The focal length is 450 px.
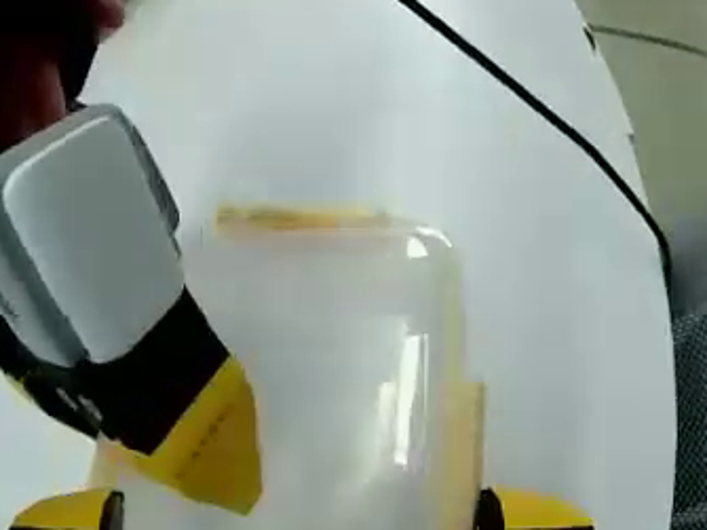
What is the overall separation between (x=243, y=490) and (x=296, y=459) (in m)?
0.098

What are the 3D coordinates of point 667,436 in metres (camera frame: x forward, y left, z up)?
(0.162, -0.152, -0.078)

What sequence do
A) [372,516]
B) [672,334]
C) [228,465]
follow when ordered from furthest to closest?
1. [672,334]
2. [372,516]
3. [228,465]

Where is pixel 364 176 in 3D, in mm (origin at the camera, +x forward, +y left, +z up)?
(258, -6, 52)

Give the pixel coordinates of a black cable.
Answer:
[505,81]

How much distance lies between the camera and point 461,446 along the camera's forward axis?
0.179m

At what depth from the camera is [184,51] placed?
372mm

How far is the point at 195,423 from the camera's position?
78 millimetres

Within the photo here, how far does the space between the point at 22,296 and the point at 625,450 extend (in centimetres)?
22.0

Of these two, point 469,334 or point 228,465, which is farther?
point 469,334

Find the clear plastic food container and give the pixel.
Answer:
(315, 471)

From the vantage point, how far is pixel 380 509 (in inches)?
6.67

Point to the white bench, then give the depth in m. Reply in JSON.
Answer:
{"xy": [357, 91], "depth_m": 0.297}

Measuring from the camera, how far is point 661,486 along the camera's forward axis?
0.495 ft

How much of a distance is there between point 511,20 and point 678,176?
120.9 centimetres

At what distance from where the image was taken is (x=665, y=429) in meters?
0.164

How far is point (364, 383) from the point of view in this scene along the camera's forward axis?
7.83 inches

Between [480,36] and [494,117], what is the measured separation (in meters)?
0.098

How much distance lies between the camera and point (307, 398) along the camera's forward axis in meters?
0.199

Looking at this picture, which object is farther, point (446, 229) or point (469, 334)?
point (446, 229)
